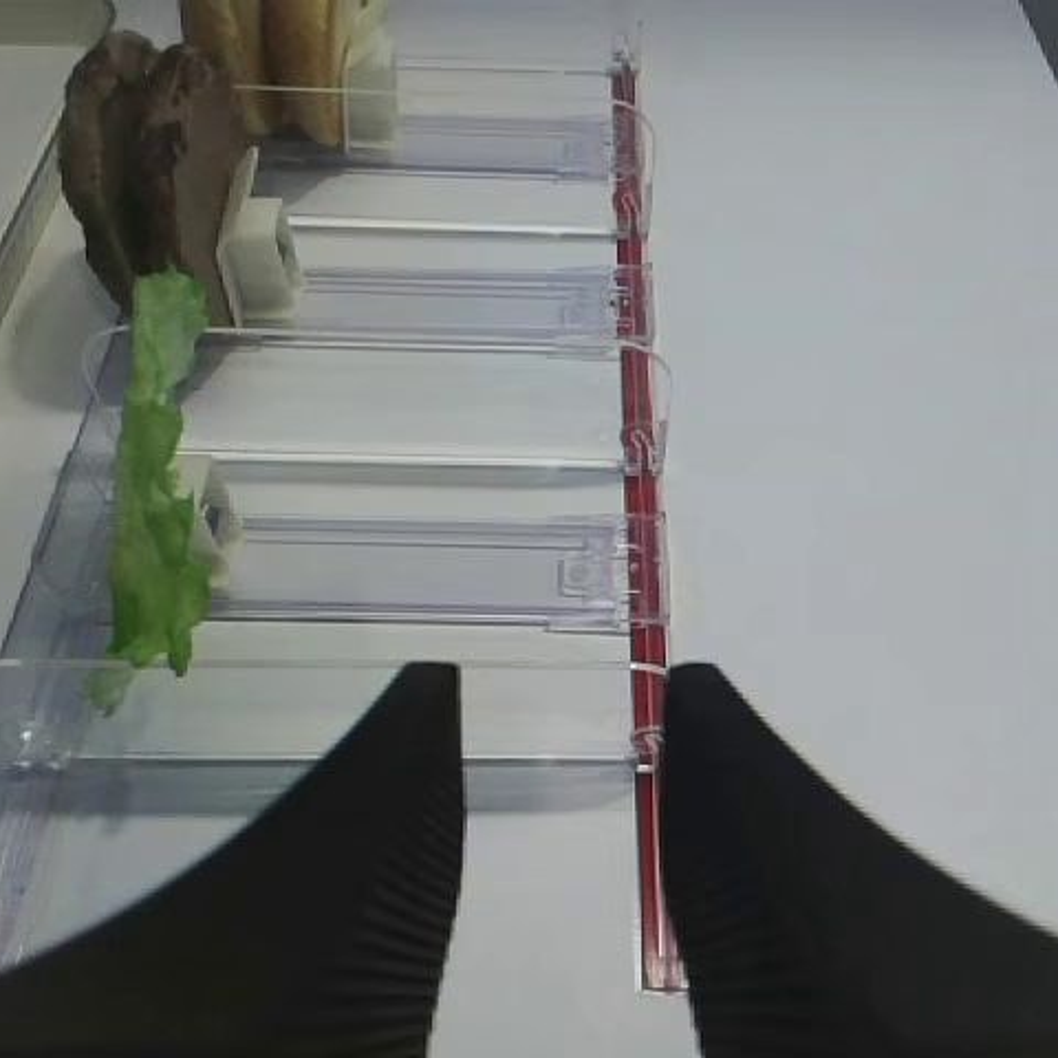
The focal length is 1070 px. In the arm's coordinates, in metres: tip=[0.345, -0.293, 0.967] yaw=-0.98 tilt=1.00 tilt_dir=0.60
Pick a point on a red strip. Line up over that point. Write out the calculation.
Red strip: pixel (631, 441)
Going straight down, the gripper lands at: (568, 1011)
Error right in the picture ≈ 0.020 m
Error up in the picture ≈ 0.178 m
Picture right, in the arm's axes = (cos(yaw), sin(yaw)) = (cos(-0.98), sin(-0.98)) = (0.557, -0.830)
Picture up, in the arm's axes = (-sin(yaw), cos(yaw)) = (0.830, 0.557)
Move = error right × picture right + error up × picture up = 0.020 × (0.557, -0.830) + 0.178 × (0.830, 0.557) = (0.159, 0.083) m
Target = tip + move = (0.345, -0.293) + (0.159, 0.083) = (0.504, -0.210) m
Distance to move = √(0.159² + 0.083²) = 0.179 m
Lined up to begin with (within 0.02 m)? 0.179 ≥ 0.02, so no
